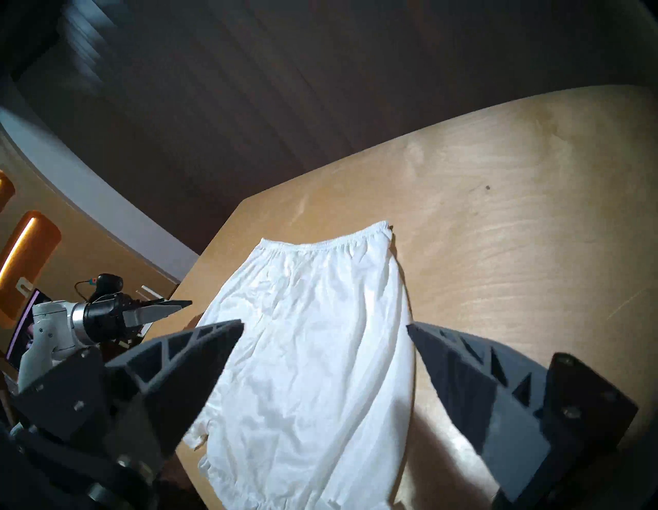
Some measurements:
Going straight from the pants @ (x=312, y=355) to the point at (x=219, y=209) covers 2381 mm.
In this image, the point at (x=219, y=209) is behind the point at (x=354, y=333) by roughly 2112 mm.
Comparing how far the pants @ (x=312, y=355) and the point at (x=100, y=226) are from the camera, the nearer is the pants @ (x=312, y=355).
